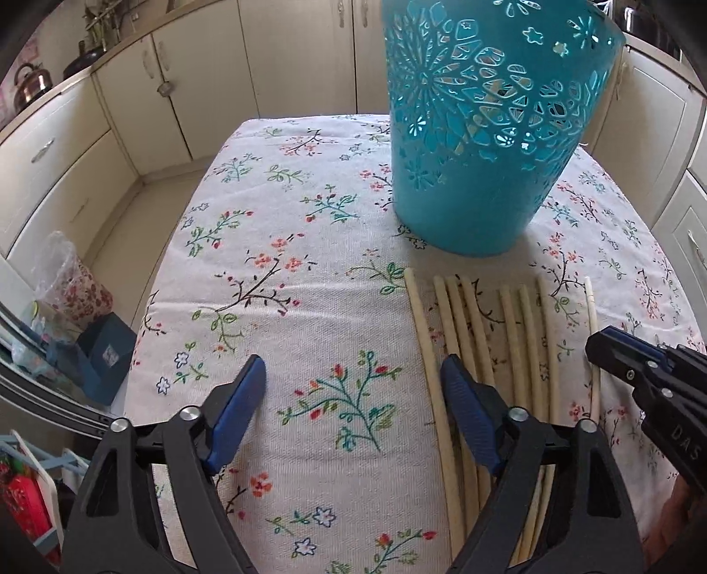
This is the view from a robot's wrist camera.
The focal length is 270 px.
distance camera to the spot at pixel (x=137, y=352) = 0.122 metres
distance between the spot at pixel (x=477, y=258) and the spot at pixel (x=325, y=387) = 0.118 metres
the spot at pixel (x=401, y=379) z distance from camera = 0.117 metres
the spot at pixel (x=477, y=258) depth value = 0.156 metres
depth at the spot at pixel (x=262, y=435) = 0.102 metres
